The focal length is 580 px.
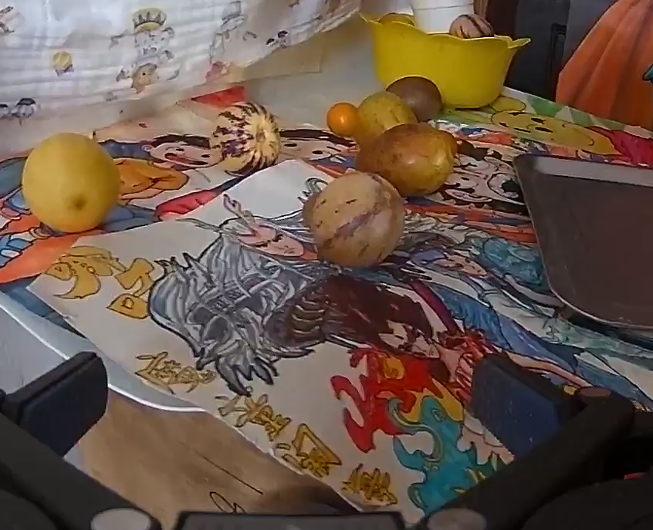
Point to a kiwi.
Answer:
[416, 96]

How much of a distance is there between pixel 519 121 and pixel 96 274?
1.993ft

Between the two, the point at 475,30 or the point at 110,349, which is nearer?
the point at 110,349

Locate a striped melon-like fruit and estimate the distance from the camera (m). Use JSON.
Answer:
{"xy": [244, 139], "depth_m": 0.383}

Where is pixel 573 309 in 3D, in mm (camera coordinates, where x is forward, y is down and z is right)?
(288, 26, 133)

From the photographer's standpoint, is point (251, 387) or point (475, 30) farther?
point (475, 30)

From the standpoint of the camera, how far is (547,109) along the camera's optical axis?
2.431 feet

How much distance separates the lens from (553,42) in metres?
0.928

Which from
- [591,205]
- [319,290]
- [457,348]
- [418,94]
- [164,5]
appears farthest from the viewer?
[418,94]

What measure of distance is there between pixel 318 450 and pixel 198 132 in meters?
0.379

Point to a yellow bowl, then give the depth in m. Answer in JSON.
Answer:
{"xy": [439, 60], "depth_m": 0.623}

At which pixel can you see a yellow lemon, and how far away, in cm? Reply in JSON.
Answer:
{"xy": [70, 181], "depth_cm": 27.4}

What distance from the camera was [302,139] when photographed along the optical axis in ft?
1.680

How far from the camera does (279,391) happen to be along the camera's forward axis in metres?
0.187

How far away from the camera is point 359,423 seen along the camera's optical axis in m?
0.185

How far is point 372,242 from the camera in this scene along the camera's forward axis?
11.05 inches

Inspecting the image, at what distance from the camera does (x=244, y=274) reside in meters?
0.275

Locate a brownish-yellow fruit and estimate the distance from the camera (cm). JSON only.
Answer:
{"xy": [412, 158], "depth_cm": 37.7}

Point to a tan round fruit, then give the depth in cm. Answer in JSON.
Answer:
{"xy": [356, 220], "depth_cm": 27.7}

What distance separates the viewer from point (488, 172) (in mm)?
484

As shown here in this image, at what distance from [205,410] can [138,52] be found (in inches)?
12.32

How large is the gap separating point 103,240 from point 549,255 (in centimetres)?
24.7

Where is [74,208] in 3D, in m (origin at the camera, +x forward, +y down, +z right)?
(0.276, -0.028, -0.131)
